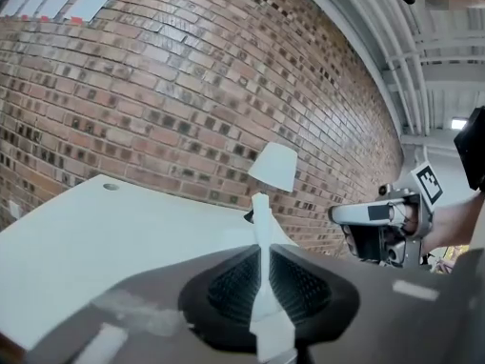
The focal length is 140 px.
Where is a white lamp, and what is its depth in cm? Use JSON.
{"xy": [275, 165], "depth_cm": 57.4}
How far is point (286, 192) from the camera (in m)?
0.863
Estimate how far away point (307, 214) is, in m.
1.003
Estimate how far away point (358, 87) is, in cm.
105.5
